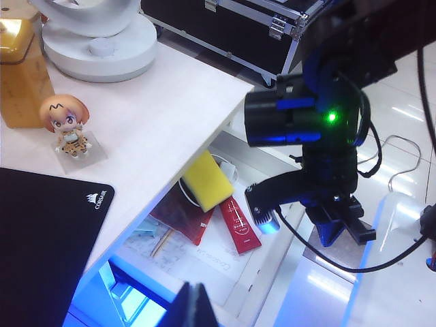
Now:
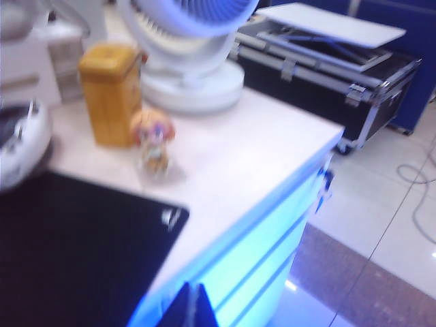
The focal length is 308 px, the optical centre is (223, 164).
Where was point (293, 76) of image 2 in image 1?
[216, 6]
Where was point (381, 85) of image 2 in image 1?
[301, 18]
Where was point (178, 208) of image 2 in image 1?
[103, 189]
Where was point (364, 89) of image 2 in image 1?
[285, 22]
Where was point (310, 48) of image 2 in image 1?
out of view
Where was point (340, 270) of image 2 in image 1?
hidden
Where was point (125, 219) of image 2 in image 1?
[52, 205]
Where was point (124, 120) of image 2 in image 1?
[32, 100]
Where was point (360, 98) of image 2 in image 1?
[282, 31]
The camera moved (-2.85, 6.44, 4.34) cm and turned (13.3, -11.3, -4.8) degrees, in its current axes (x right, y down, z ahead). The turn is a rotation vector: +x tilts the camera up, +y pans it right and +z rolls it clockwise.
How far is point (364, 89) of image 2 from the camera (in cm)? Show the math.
In image 1: (285, 22)
Lens distortion: small
Corrected for the turn = (285, 22) rotated by (-13.3, 11.3, 4.8) degrees = (353, 104)
Disparity in y = 104 - 89 = 15 px
Pixels from centre = 104 - 164 = -60 px
Depth = (focal length * move down - pixels from centre * move ahead) / disparity = (308 * 6.44 - (-60) * 4.34) / 15 = (1983.52 - (-260.4)) / 15 = 2243.92 / 15 = 149.6 cm
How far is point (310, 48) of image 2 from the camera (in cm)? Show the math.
In image 1: out of view, so can't triangulate
Depth by eye ~ 167.8 cm
